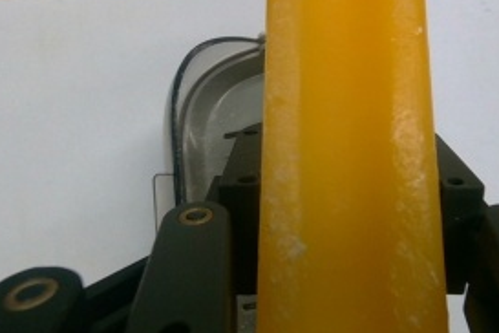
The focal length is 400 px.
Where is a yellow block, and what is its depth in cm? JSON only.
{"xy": [353, 322], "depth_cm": 6.8}
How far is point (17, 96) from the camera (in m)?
0.171
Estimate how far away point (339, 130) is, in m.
0.076
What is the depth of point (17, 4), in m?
0.182
